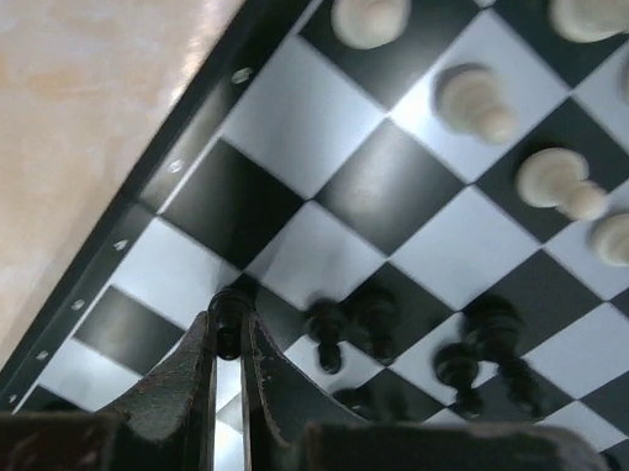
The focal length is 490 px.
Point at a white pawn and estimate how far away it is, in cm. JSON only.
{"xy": [553, 178], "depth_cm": 11.9}
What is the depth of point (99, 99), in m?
0.146
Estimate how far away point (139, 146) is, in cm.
15.2
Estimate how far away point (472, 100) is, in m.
0.111
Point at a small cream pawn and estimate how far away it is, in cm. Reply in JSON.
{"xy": [616, 238], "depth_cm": 13.1}
